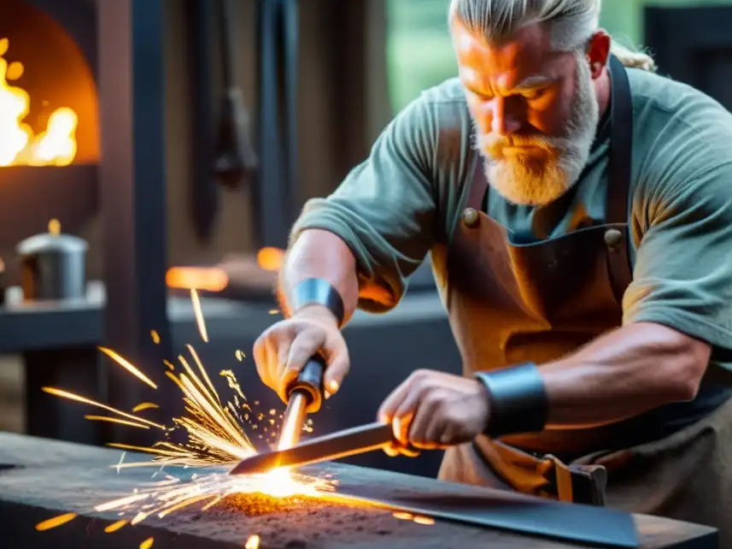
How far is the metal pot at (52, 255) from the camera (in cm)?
462.5
